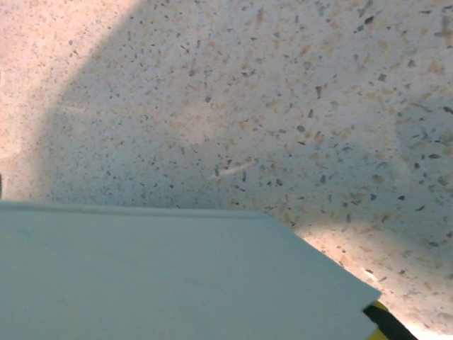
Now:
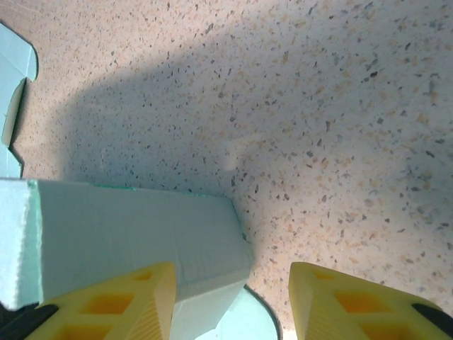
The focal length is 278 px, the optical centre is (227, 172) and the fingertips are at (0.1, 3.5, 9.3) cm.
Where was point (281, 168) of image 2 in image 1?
[269, 150]
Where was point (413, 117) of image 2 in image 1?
[424, 66]
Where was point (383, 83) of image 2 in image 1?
[382, 30]
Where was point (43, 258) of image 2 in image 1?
out of view
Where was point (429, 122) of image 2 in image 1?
[446, 70]
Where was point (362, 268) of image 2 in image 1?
[377, 257]
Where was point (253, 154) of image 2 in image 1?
[236, 137]
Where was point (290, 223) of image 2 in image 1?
[287, 212]
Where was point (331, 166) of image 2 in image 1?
[328, 140]
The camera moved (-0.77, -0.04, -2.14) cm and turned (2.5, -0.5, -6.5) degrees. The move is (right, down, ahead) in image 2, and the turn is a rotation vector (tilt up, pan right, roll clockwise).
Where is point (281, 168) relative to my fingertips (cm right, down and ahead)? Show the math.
In image 1: (269, 150)
Lens distortion: small
With the camera's turn undone = (269, 150) rotated by (-2.5, 0.5, 6.5) degrees = (273, 167)
Parallax in x = 273 − 281 = -8 px, too small to triangulate
Depth ≈ 14.3 cm
Right of the camera = (x − centre x) × depth ÷ focal length = (281 − 227) × 14.3 ÷ 278 = 2.8 cm
Down from the camera = (y − centre y) × depth ÷ focal length = (168 − 172) × 14.3 ÷ 278 = -0.2 cm
From the fingertips = (right, down, depth) − fingertips = (2.8, -0.2, 14.3) − (0.1, 3.5, 9.3) = (2.7, -3.7, 5.0) cm
Between the fingers? no
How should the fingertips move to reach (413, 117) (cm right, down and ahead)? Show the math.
In image 1: (424, 66)
Lens distortion: small
With the camera's turn undone = (424, 66) rotated by (-2.5, 0.5, 6.5) degrees = (435, 102)
Parallax in x = 435 − 413 = 22 px
Pixels from centre = 435 − 227 = 208 px
Depth = (focal length × move right − pixels from centre × move ahead) ÷ parallax = (278 × (-0.77) − 208 × (-2.14)) ÷ 22 = (-214.06 − (-445.12)) ÷ 22 = 231.06 ÷ 22 = 10.5 cm
Right of the camera = (x − centre x) × depth ÷ focal length = (413 − 227) × 10.5 ÷ 278 = 7.0 cm
Down from the camera = (y − centre y) × depth ÷ focal length = (117 − 172) × 10.5 ÷ 278 = -2.1 cm
From the fingertips = (right, down, depth) − fingertips = (7.0, -2.1, 10.5) − (0.1, 3.5, 9.3) = (6.9, -5.6, 1.2) cm
Between the fingers? no
